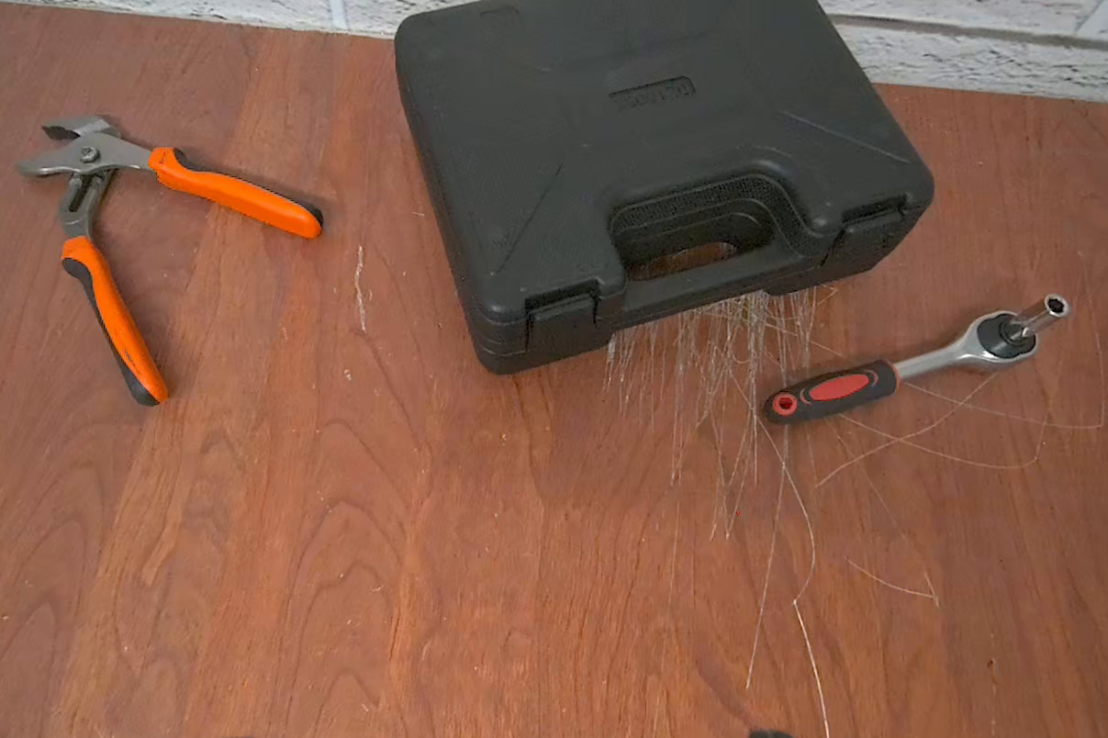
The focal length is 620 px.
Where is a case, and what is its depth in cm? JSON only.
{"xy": [666, 154], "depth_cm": 29.5}
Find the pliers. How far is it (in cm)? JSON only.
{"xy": [97, 150], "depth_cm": 36.7}
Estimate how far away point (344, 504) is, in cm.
30.5
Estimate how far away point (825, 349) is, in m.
0.334
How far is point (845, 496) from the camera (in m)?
0.308
